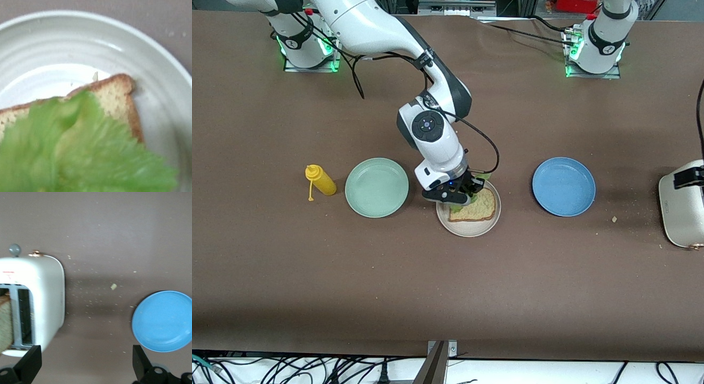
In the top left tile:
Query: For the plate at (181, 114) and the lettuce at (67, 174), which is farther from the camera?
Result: the plate
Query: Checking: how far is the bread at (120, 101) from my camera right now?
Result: 19.4cm
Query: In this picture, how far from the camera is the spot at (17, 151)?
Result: 15.5cm
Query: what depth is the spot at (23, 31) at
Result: 20.3cm
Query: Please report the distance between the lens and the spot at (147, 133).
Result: 20.2cm
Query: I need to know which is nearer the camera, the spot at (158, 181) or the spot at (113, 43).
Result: the spot at (158, 181)
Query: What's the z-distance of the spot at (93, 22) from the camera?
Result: 19.2cm
